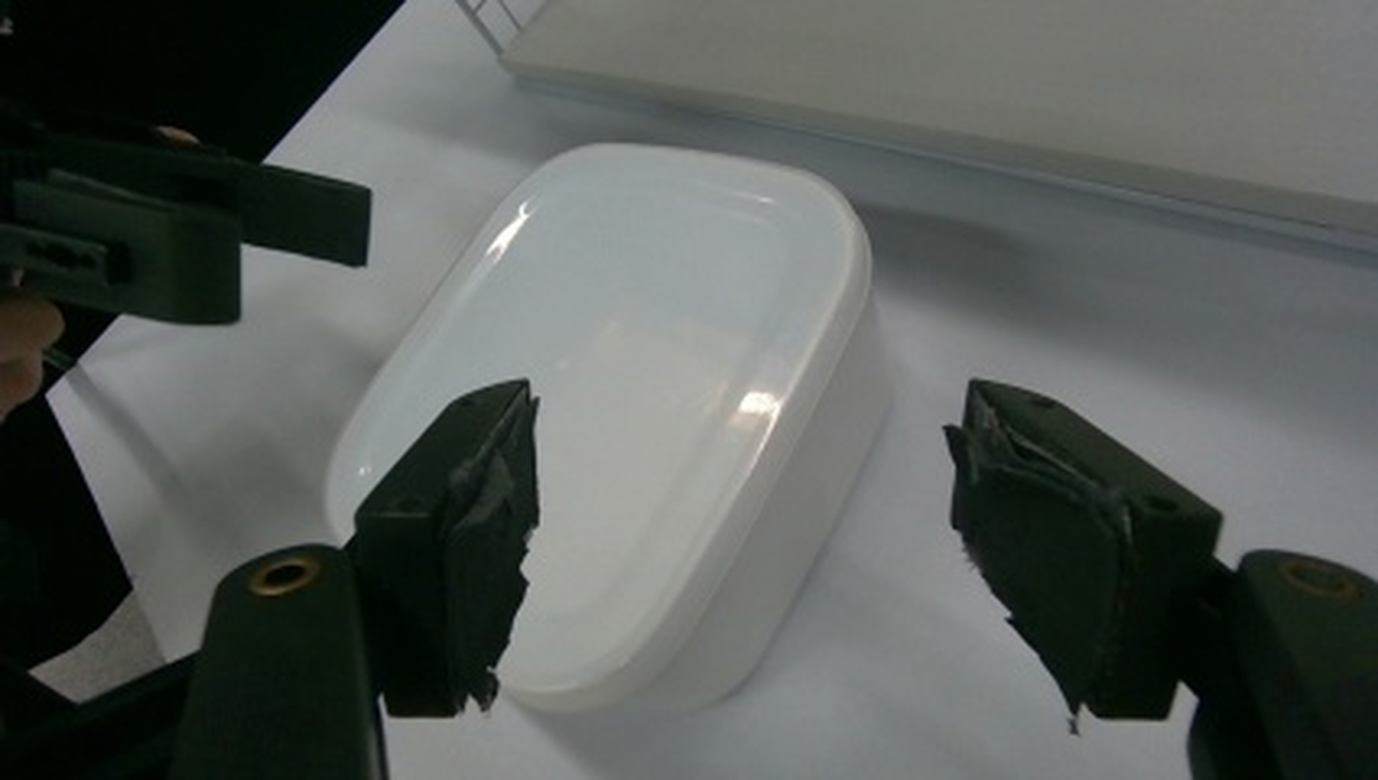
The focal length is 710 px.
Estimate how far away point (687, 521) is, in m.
0.130
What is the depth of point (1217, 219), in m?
0.175
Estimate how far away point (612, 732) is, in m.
0.183
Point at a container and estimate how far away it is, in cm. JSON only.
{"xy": [635, 404], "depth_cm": 14.6}
